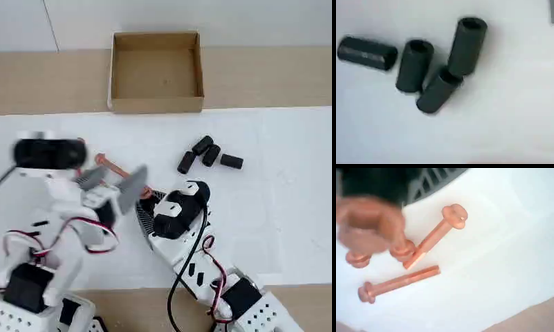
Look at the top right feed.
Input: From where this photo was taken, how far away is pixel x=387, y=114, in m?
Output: 0.260 m.
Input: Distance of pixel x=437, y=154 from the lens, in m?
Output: 0.262 m.
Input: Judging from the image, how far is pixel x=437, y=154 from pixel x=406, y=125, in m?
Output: 0.043 m.
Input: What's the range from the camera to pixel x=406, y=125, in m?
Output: 0.261 m.
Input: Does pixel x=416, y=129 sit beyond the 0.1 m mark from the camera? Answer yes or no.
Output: Yes.
